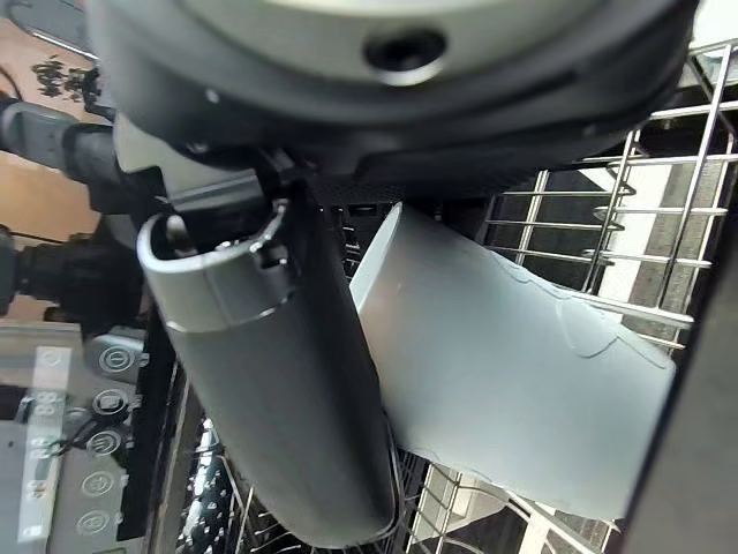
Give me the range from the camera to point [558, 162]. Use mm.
65 mm
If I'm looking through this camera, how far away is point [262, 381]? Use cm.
6.5 cm
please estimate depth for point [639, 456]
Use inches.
3.8 in
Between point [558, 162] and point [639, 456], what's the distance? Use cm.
8.7 cm
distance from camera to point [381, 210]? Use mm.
118 mm
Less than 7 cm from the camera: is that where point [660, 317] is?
no
